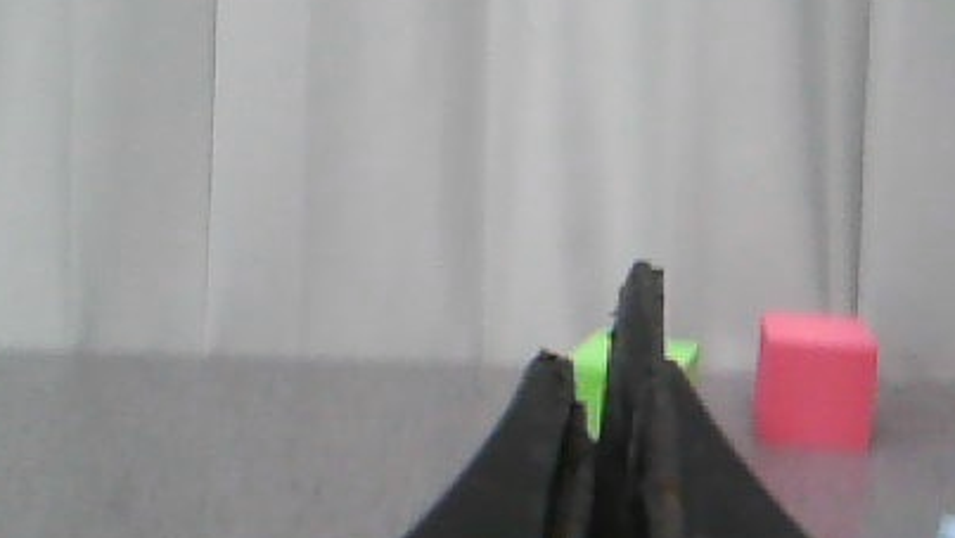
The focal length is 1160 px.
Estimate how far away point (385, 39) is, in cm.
76.3
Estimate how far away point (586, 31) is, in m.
0.772
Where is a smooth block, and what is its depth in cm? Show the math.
Location: (816, 370)
Edge pixels: (813, 446), (820, 316)
Apparent size = √((820 − 813)² + (446 − 316)²) = 130 px
Real size ≈ 7.7 cm
Depth = focal length × real size / apparent size = 1160 × 7.7 / 130 = 68.7 cm
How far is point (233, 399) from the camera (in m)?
0.695
